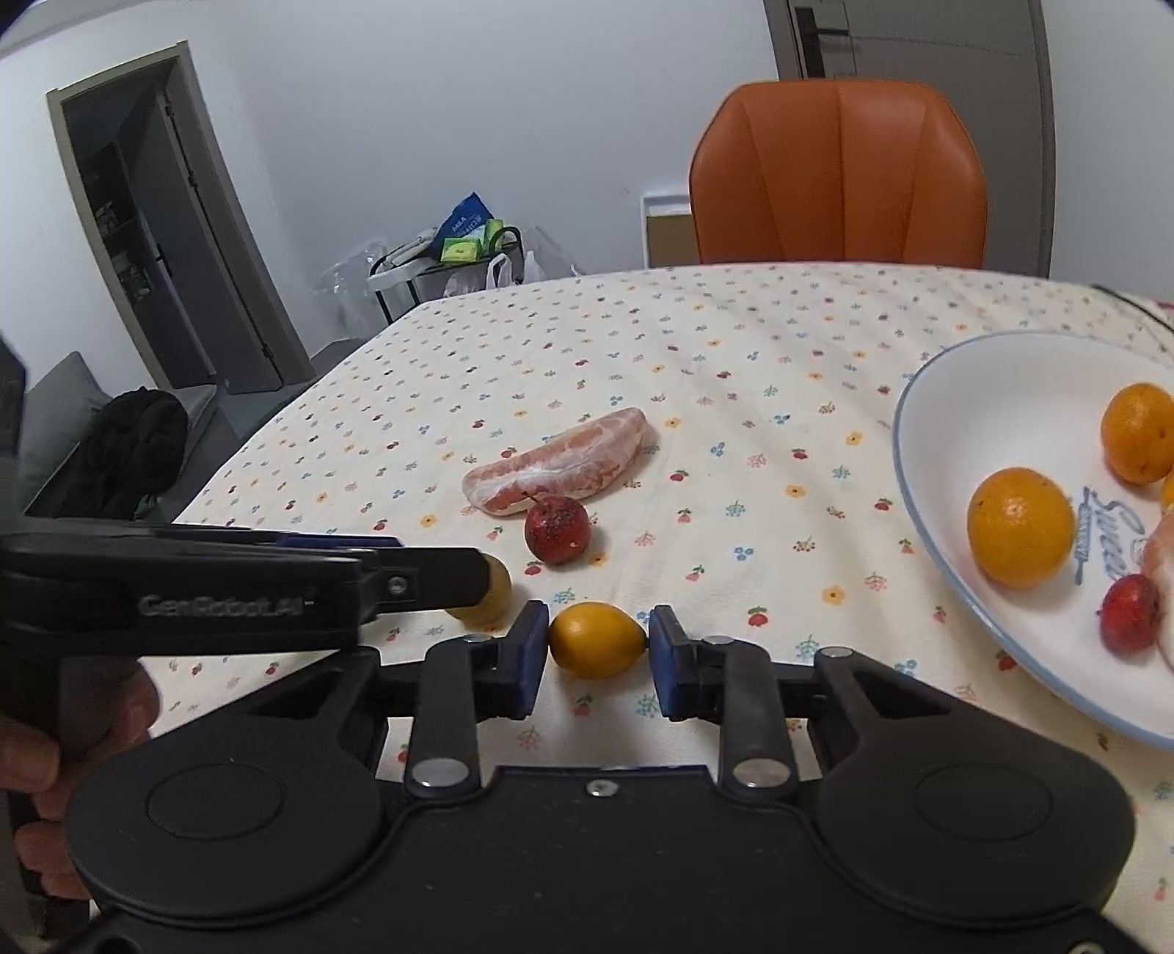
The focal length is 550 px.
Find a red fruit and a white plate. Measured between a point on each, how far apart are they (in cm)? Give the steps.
Red fruit: pixel (556, 521), depth: about 20.3 cm
White plate: pixel (1021, 398), depth: about 18.9 cm
Offset across the image: about 21.0 cm
Depth offset = 20.3 - 18.9 = 1.4 cm
Total distance = sqrt(offset across the image^2 + depth offset^2) = sqrt(21.0^2 + 1.4^2) = 21.0 cm
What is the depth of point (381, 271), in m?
1.95
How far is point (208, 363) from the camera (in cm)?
275.0
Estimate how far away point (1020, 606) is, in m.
0.14
